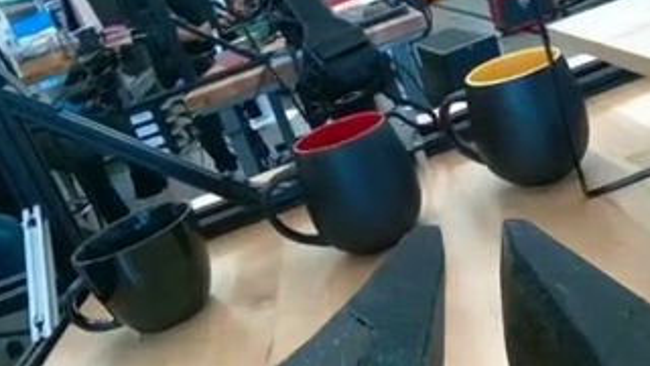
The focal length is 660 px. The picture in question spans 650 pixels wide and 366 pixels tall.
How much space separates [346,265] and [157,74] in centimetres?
219.6

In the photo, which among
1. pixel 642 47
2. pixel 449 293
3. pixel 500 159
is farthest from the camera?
pixel 500 159

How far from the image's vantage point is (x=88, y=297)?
756 mm

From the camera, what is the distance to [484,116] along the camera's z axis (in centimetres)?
56.8

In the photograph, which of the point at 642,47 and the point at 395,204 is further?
the point at 395,204

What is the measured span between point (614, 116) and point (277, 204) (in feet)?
1.269

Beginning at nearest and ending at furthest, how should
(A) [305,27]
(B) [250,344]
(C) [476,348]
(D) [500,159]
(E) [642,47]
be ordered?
1. (E) [642,47]
2. (C) [476,348]
3. (B) [250,344]
4. (D) [500,159]
5. (A) [305,27]

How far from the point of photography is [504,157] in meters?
0.571

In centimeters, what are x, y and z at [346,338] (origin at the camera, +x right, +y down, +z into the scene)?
(0.2, 1.6, 7.0)

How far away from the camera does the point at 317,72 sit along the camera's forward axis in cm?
73.0

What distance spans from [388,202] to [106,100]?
7.017 feet

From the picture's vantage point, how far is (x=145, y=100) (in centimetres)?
244.8

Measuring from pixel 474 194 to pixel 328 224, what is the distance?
150mm

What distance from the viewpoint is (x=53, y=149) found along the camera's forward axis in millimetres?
833

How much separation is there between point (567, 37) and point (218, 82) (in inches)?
77.71

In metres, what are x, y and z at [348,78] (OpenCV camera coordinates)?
(0.027, -0.115, 0.727)

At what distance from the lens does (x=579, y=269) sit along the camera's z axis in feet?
0.280

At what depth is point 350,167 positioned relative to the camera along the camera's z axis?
0.541 metres

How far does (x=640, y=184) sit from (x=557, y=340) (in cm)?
49.6

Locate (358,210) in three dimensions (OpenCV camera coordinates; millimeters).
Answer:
(29, 22, 551)

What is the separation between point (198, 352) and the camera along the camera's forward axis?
0.550m

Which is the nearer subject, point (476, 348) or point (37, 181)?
point (476, 348)

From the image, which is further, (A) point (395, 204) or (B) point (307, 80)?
(B) point (307, 80)
